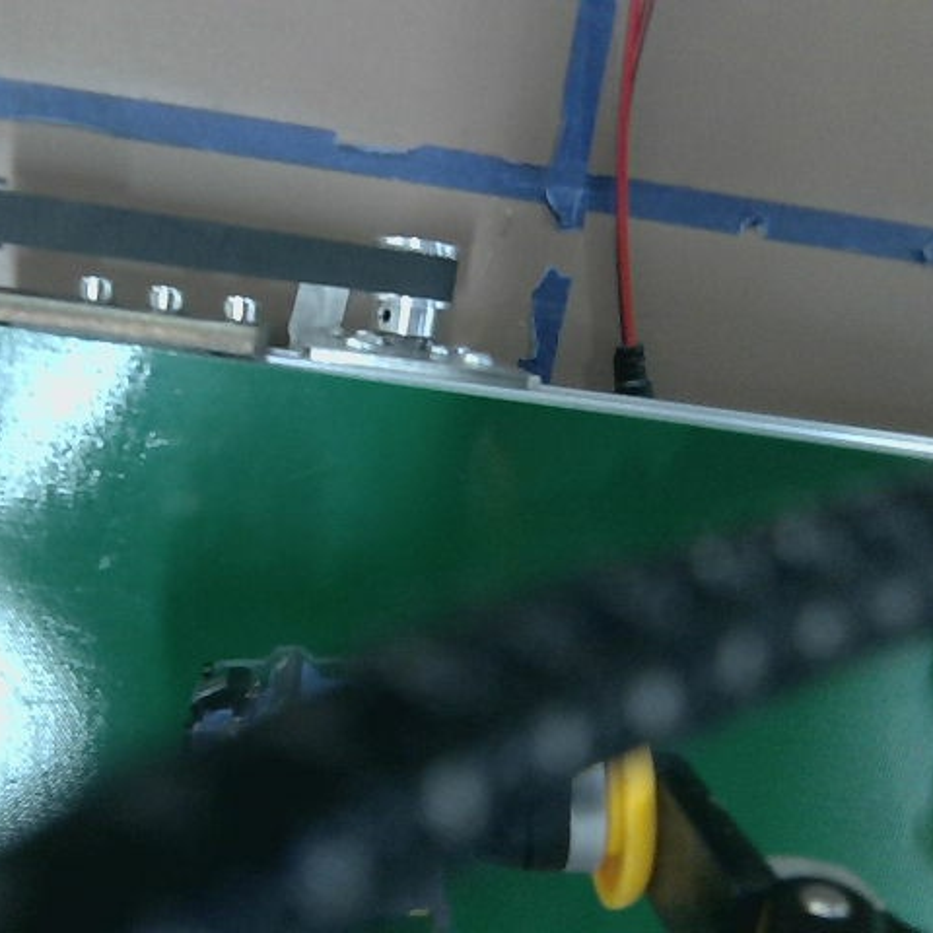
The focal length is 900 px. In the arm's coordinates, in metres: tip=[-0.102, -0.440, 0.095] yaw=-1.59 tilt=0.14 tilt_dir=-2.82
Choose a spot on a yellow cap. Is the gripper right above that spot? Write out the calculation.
Yellow cap: at (624, 875)
Going straight down, the gripper lands at: (407, 792)
Offset right in the picture ≈ 0.032 m
Offset up in the picture ≈ -0.003 m
Picture right, in the arm's axes = (cos(yaw), sin(yaw)) = (cos(-1.59), sin(-1.59)) = (-0.019, -1.000)
Picture up, in the arm's axes = (-sin(yaw), cos(yaw)) = (1.000, -0.019)
Move = offset right × picture right + offset up × picture up = 0.032 × (-0.019, -1.000) + (-0.003) × (1.000, -0.019) = (-0.004, -0.032) m
Goal = tip + move = (-0.102, -0.440) + (-0.004, -0.032) = (-0.106, -0.472) m
Distance to move = √((-0.004)² + (-0.032)²) = 0.032 m
Lined up (within 0.02 m)? 0.032 ≥ 0.02, so no
